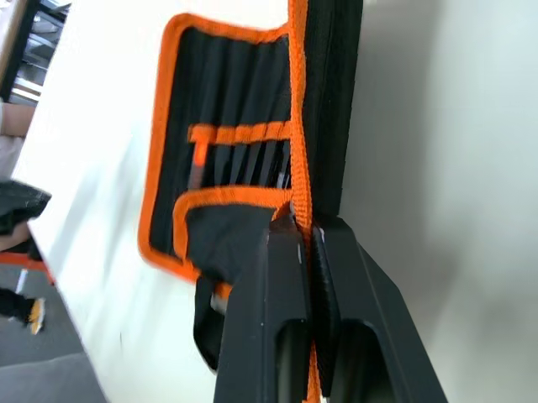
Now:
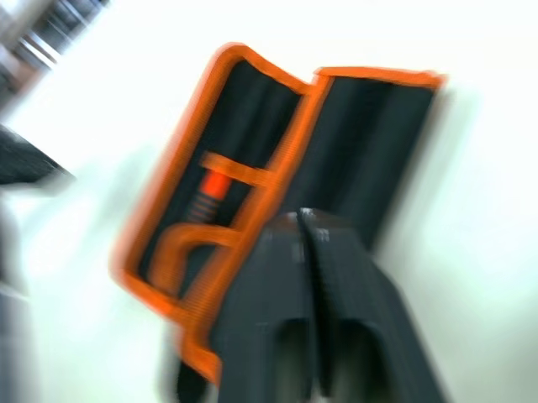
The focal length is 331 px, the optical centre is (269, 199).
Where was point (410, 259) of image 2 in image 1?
[363, 172]
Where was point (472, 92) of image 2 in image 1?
out of view
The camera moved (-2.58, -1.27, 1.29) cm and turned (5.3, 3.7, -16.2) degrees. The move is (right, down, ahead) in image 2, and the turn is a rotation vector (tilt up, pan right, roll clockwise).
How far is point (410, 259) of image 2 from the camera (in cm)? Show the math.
In image 1: (363, 172)
Lens distortion: small
Without the rotation = (363, 172) rotated by (-5.3, -3.7, 16.2) degrees = (340, 226)
Parallax in x = 340 - 410 = -70 px
Pixels from centre = 340 - 269 = 71 px
Depth = (focal length · move right - pixels from centre · move ahead) / parallax = (331 · (-2.58) - 71 · 1.29) / (-70) = (-853.98 - 91.59) / (-70) = -945.57 / (-70) = 13.5 cm
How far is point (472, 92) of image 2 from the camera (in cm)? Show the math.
In image 1: out of view, so can't triangulate
Estimated depth ≈ 15.1 cm
